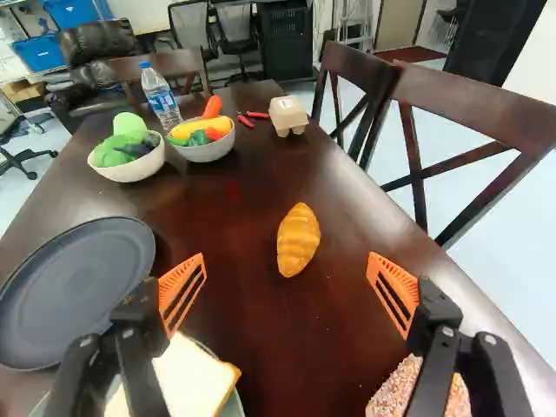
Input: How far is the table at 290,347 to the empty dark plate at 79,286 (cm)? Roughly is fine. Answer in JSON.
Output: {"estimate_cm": 35}
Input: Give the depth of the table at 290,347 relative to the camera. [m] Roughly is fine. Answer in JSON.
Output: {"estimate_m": 0.25}
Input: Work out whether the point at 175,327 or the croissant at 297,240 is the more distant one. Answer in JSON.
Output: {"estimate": "croissant at 297,240"}
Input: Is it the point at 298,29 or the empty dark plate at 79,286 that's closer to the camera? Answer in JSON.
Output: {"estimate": "empty dark plate at 79,286"}
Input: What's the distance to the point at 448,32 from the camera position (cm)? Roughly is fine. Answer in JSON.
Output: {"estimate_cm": 366}
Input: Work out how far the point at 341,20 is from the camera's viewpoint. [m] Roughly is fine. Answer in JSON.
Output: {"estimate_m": 3.32}
